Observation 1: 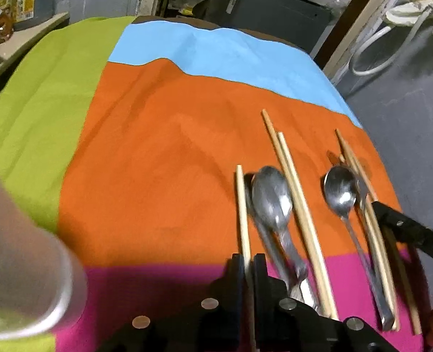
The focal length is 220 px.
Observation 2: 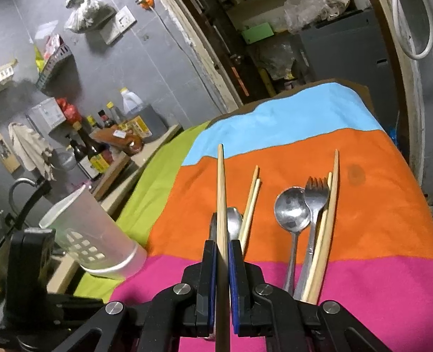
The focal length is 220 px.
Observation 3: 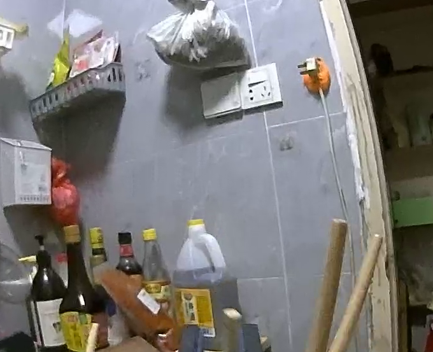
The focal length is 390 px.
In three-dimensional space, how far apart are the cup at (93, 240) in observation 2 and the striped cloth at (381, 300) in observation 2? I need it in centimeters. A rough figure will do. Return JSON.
{"result_cm": 31}

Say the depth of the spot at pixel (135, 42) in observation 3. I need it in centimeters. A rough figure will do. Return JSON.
{"result_cm": 96}

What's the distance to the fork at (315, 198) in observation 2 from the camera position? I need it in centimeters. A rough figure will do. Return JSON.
{"result_cm": 20}

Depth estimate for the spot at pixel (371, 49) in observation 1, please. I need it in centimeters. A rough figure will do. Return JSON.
{"result_cm": 59}

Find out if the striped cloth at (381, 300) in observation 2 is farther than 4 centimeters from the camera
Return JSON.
{"result": true}

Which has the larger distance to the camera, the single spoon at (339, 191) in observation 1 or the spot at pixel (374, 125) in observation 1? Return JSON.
{"result": "spot at pixel (374, 125) in observation 1"}

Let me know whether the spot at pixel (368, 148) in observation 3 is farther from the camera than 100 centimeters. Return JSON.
{"result": false}

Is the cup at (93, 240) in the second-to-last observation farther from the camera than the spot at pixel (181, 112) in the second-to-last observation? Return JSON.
{"result": false}

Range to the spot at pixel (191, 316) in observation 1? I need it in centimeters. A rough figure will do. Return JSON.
{"result_cm": 7}

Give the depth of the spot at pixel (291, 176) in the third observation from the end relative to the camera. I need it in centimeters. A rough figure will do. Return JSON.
{"result_cm": 17}

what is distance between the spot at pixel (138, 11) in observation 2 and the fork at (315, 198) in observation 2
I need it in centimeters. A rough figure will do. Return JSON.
{"result_cm": 86}

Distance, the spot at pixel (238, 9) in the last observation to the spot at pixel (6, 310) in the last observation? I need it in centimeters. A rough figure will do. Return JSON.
{"result_cm": 86}

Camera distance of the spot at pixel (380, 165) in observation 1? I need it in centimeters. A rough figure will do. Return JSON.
{"result_cm": 24}

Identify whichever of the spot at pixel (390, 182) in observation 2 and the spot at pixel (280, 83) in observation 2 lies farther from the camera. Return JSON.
{"result": "spot at pixel (280, 83) in observation 2"}

